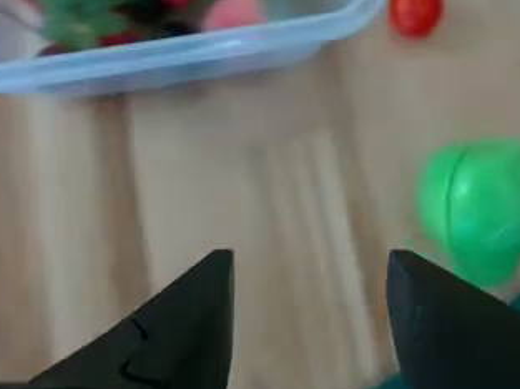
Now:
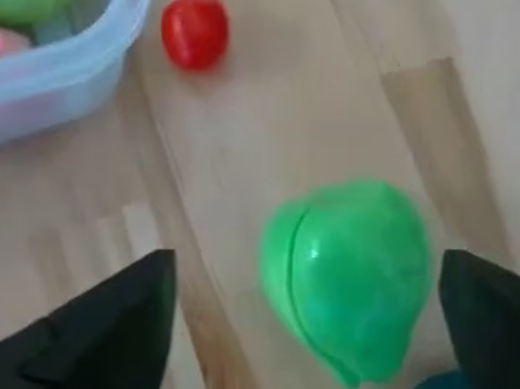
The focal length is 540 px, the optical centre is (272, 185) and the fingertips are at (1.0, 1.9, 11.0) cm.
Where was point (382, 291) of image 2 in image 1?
[514, 218]
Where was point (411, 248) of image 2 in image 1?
out of view
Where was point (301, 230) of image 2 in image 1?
[460, 167]
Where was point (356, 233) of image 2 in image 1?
[499, 175]
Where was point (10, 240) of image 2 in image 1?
[230, 148]
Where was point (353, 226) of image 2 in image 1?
[496, 170]
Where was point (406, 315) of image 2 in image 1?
out of view
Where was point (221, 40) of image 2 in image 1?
[436, 18]
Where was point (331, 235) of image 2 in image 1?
[480, 174]
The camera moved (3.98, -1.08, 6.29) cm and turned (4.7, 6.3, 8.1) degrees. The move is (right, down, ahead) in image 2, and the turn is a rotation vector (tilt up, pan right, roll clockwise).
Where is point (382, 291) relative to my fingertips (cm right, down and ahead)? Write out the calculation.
Match in image 1: (514, 218)
Lens distortion: small
Corrected for the turn = (514, 218) rotated by (-4.7, -6.3, -8.1) degrees = (452, 231)
Shift in x = 452 - 382 = 70 px
Pixels from centre = 452 - 272 = 180 px
Depth = (focal length * move right - pixels from centre * move ahead) / shift = (540 * 3.98 - 180 * 6.29) / 70 = (2149.2 - 1132.2) / 70 = 1017 / 70 = 14.5 cm
Right of the camera = (x - centre x) * depth / focal length = (382 - 272) * 14.5 / 540 = 3.0 cm
Down from the camera = (y - centre y) * depth / focal length = (291 - 185) * 14.5 / 540 = 2.8 cm
Offset = (right, down, depth) - fingertips = (3.0, 2.8, 14.5) - (1.0, 1.9, 11.0) = (2.0, 0.9, 3.5) cm
Would closing now pinch that exact spot? no
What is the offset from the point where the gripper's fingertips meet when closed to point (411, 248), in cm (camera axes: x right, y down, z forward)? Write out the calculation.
Match in image 1: out of view, so can't triangulate
Depth by eye: about 14.9 cm
Right of the camera = (x - centre x) * depth / focal length = (411 - 272) * 14.9 / 540 = 3.8 cm
Down from the camera = (y - centre y) * depth / focal length = (248 - 185) * 14.9 / 540 = 1.7 cm
Offset = (right, down, depth) - fingertips = (3.8, 1.7, 14.9) - (1.0, 1.9, 11.0) = (2.8, -0.2, 3.9) cm
Would closing now pinch that exact spot? no
